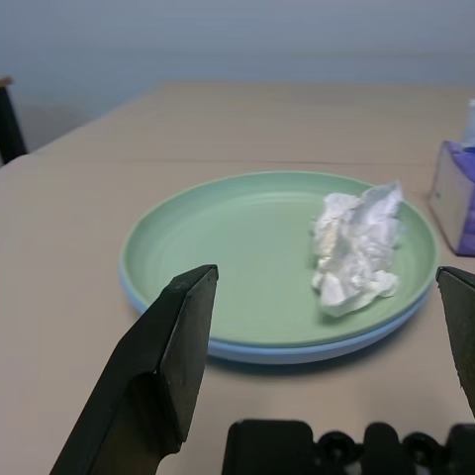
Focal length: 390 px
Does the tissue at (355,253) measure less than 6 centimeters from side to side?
Yes.
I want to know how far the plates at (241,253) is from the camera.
It's roughly 25.6 centimeters from the lens.
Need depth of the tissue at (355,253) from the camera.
About 19.5 centimeters.
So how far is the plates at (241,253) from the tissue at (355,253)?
Roughly 8.9 centimeters.
